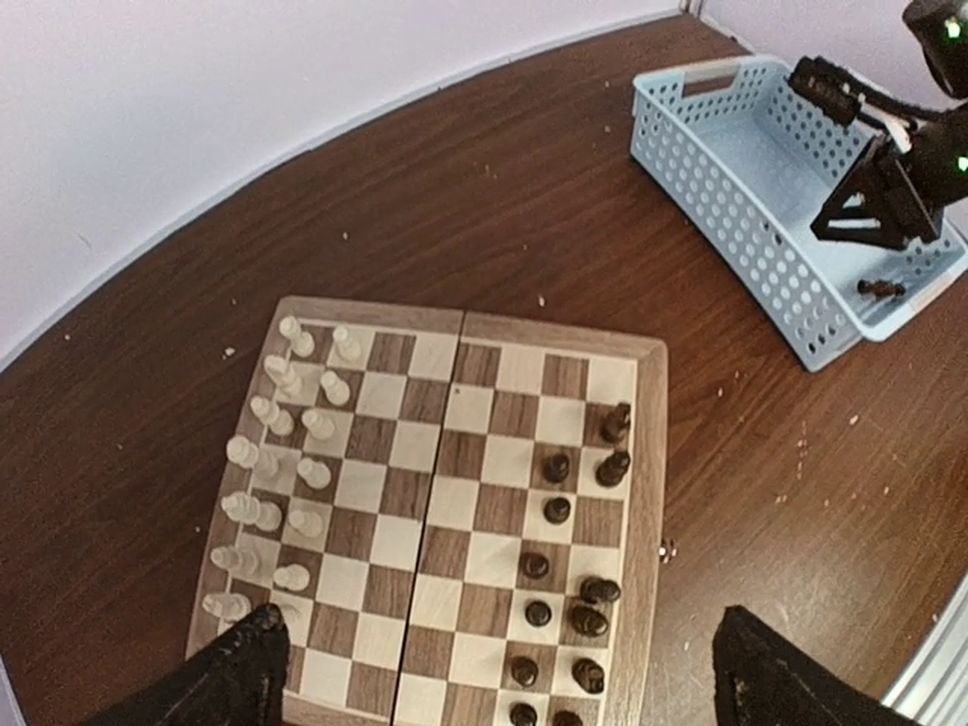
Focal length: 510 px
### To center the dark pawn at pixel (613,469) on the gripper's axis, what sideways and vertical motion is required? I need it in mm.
61 millimetres to the right, 74 millimetres down

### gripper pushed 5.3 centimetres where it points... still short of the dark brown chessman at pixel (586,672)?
yes

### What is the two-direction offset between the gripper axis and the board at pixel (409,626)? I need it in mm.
54 millimetres to the left, 156 millimetres down

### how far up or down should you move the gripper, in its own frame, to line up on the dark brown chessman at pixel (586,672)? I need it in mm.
149 millimetres down

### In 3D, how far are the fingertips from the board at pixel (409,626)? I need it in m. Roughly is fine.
around 0.21 metres

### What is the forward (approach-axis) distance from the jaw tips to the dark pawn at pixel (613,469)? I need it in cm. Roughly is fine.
around 17 centimetres

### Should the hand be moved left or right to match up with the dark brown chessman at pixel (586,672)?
right

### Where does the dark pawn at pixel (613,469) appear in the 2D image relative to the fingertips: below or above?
above

